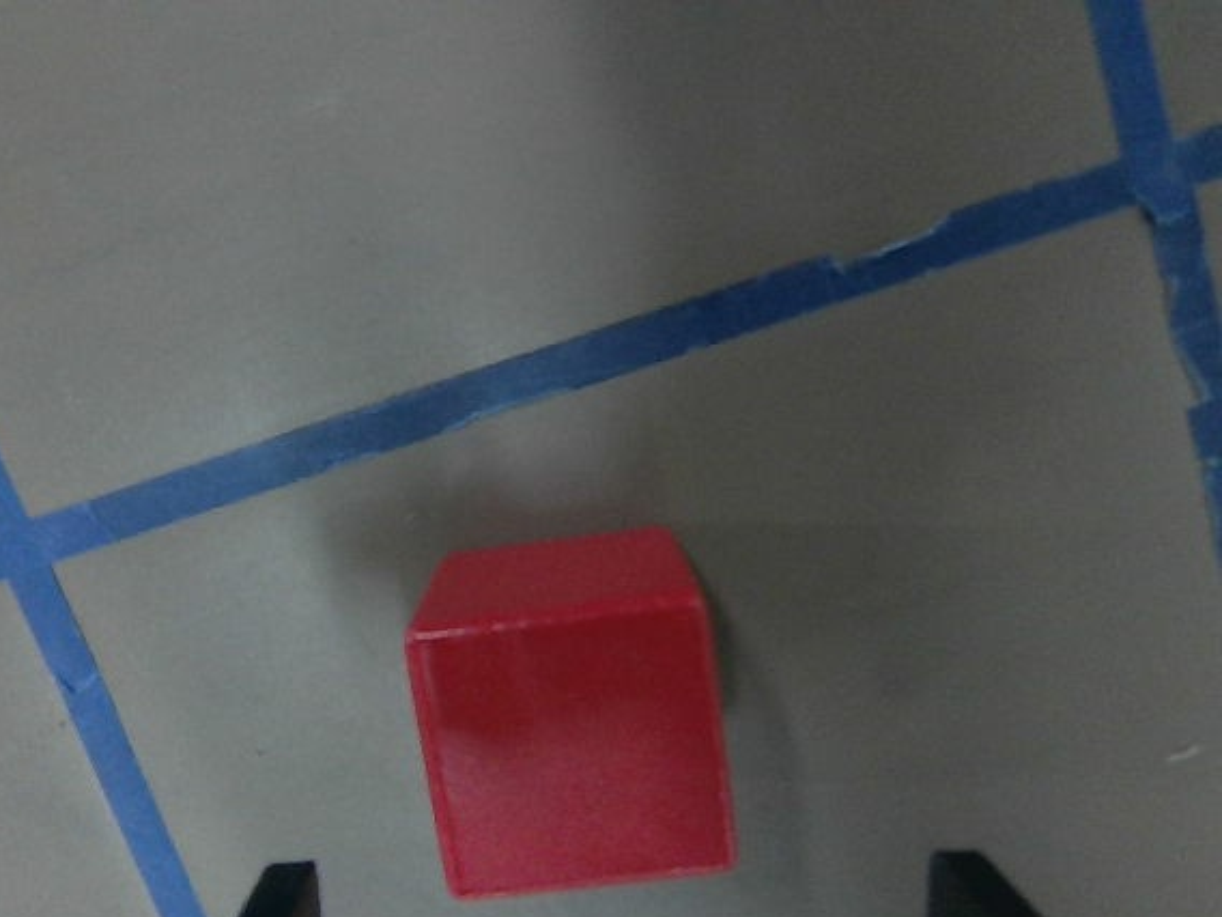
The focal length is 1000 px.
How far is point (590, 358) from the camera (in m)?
0.196
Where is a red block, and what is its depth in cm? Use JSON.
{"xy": [560, 655], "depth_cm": 15.9}
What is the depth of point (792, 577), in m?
0.204
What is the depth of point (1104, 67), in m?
0.183
